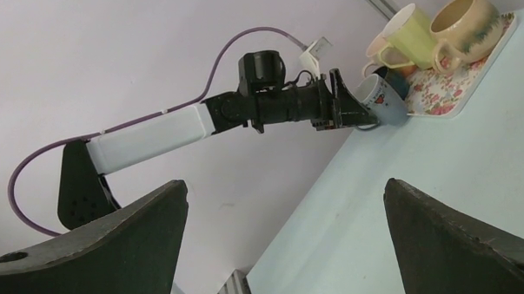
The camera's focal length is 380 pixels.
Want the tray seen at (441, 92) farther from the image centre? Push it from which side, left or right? left
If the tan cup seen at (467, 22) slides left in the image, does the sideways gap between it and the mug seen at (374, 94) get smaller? yes
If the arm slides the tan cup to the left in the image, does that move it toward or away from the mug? toward
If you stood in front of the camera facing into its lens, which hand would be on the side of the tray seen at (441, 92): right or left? left
